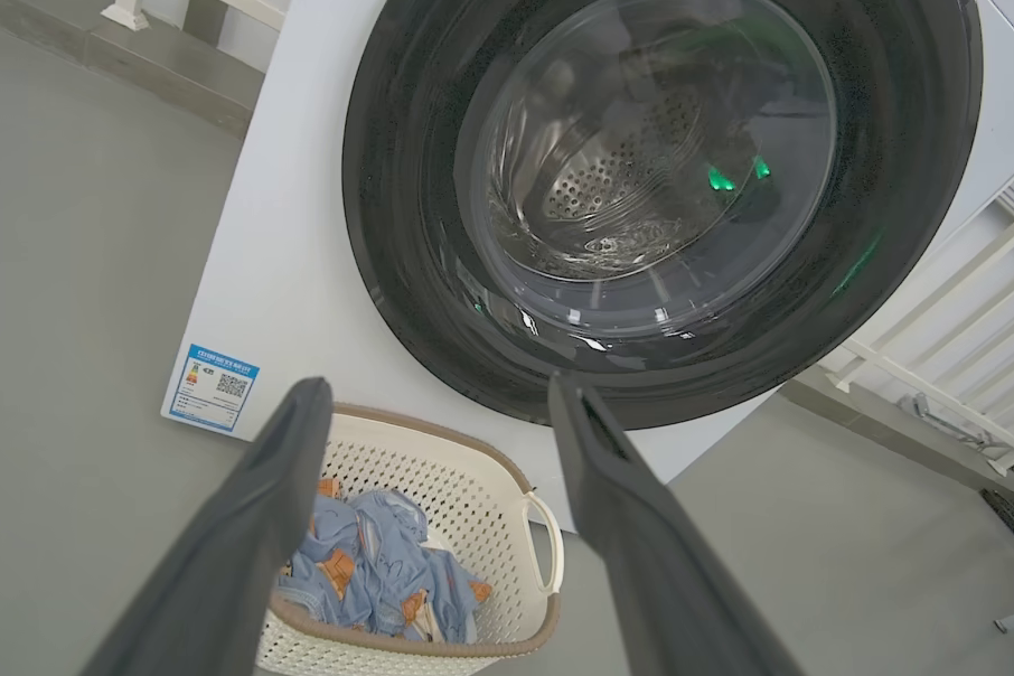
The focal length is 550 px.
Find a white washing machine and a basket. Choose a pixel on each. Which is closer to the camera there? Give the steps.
White washing machine: pixel (623, 114), depth ≈ 44.9 cm
Basket: pixel (395, 453), depth ≈ 58.6 cm
Compare the depths: 44.9 < 58.6
Closer to the camera: white washing machine
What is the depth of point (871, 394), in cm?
169.2
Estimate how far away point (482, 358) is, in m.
0.50
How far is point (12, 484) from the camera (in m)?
0.46
